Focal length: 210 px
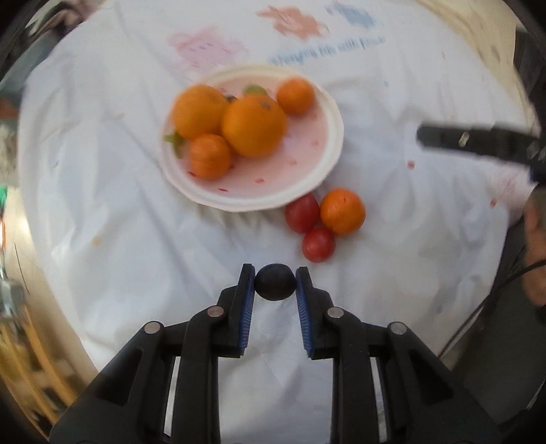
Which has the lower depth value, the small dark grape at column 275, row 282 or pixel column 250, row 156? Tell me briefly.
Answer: The small dark grape at column 275, row 282 is the nearer one.
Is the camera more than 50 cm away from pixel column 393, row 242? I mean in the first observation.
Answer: No.
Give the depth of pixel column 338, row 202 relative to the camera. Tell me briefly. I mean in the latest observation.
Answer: About 17.0 cm from the camera.
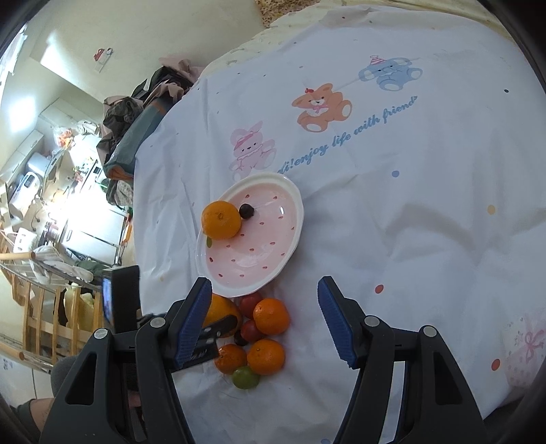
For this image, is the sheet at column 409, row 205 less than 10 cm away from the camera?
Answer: No.
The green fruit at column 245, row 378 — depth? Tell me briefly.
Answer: Approximately 19.4 cm.
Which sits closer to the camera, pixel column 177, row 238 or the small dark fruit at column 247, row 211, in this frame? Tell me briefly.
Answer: The small dark fruit at column 247, row 211.
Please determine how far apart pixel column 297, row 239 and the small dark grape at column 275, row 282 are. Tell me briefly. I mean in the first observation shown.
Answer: It's about 9.4 cm.
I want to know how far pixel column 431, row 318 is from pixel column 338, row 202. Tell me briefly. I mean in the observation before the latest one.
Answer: Approximately 18.3 cm.
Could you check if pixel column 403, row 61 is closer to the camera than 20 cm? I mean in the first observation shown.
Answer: No.
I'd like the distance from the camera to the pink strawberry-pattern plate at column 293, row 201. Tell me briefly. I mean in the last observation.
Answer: Looks like 27.3 cm.
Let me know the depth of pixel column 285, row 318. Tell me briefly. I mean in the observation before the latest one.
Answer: Pixel column 285, row 318 sits about 18.8 cm away.
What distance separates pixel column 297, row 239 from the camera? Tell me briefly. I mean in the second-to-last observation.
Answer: Looks like 20.0 cm.
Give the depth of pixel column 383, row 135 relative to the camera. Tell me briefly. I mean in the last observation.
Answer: Pixel column 383, row 135 sits about 23.4 cm away.
